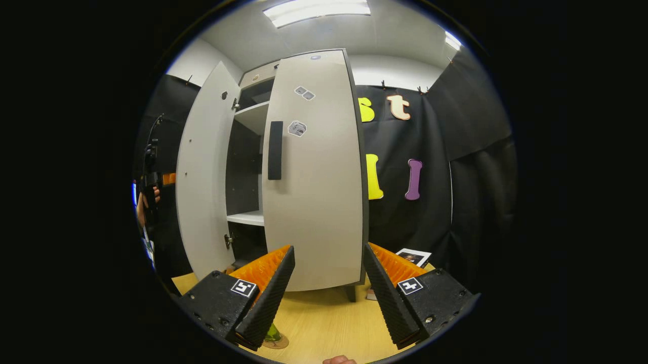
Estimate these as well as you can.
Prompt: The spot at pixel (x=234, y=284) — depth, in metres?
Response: 0.064 m

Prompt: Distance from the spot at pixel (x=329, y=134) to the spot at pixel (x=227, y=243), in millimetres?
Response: 519 mm

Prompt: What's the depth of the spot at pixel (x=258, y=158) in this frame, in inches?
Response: 27.5 in

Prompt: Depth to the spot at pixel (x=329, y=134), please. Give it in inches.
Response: 12.2 in

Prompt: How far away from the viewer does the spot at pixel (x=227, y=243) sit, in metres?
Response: 0.435 m

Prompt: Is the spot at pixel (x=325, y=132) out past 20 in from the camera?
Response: No

